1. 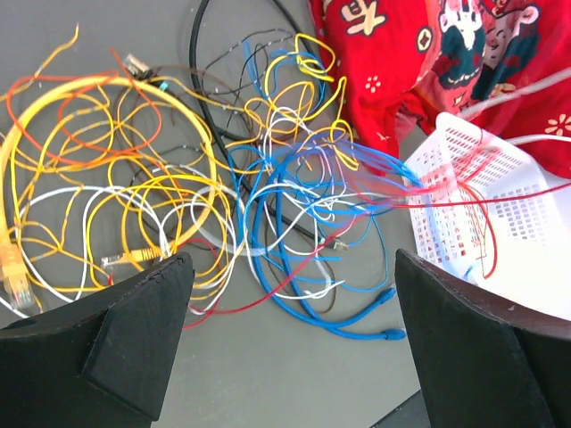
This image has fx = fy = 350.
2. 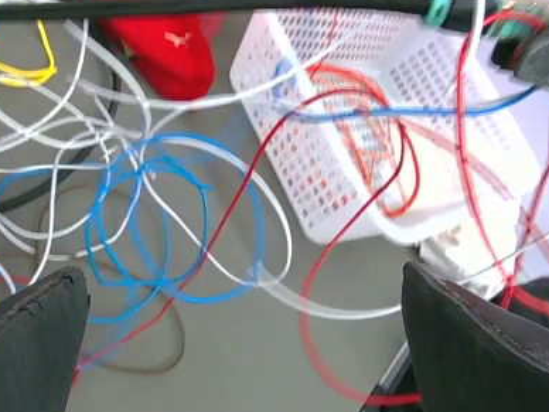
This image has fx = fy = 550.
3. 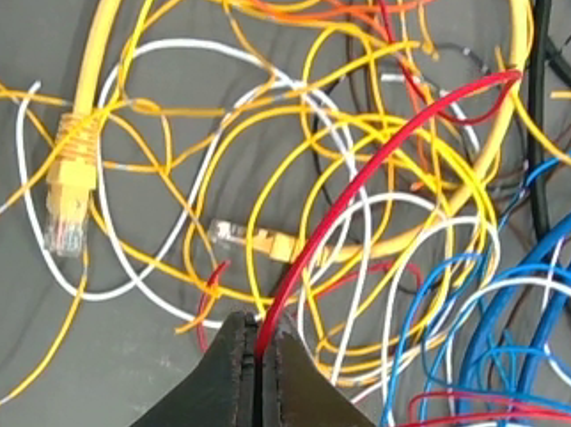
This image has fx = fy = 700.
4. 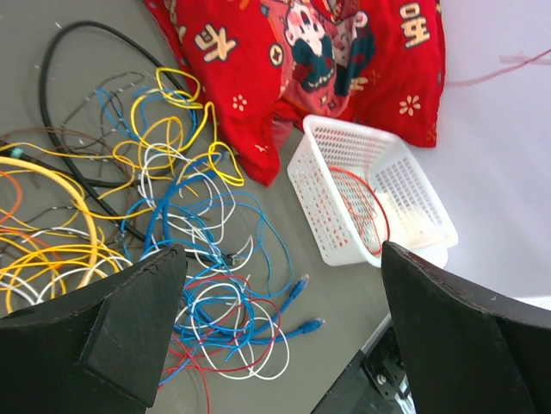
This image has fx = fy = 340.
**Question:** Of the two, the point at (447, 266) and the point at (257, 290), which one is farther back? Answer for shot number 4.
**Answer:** the point at (447, 266)

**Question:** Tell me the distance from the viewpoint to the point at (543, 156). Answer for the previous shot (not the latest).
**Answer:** about 31.7 cm

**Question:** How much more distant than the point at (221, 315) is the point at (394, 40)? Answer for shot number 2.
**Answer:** about 29.4 cm

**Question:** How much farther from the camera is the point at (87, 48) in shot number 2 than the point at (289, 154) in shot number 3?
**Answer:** 17.9 cm

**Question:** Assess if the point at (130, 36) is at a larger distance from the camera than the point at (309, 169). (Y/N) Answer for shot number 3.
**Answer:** N

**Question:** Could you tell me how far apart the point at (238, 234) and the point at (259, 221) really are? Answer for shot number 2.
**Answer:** about 3.2 cm

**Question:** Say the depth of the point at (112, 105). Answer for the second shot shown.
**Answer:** about 43.1 cm

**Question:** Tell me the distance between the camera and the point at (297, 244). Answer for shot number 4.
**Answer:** about 53.4 cm

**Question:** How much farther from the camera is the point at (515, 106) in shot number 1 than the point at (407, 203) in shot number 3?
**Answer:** 35.8 cm

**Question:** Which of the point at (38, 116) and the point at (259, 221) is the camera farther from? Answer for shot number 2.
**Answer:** the point at (259, 221)

